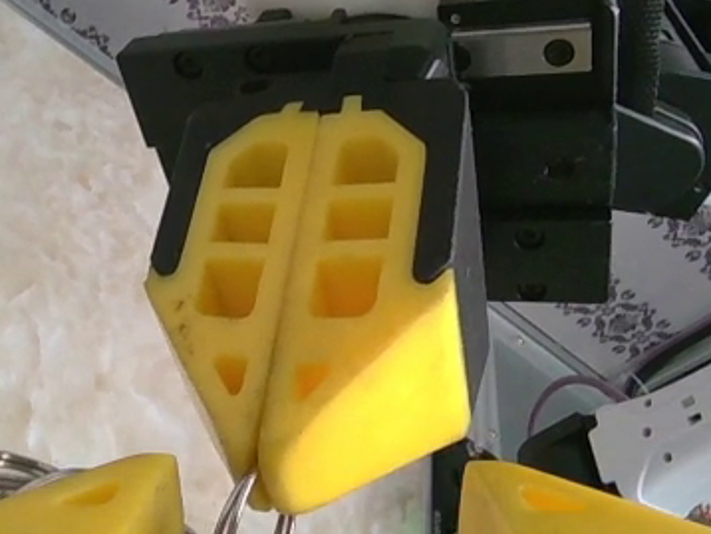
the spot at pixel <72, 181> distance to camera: 0.513 m
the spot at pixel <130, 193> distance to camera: 0.545 m
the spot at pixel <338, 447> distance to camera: 0.112 m
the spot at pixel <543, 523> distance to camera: 0.077 m
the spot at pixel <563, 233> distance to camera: 0.170 m
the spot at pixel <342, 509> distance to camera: 0.526 m
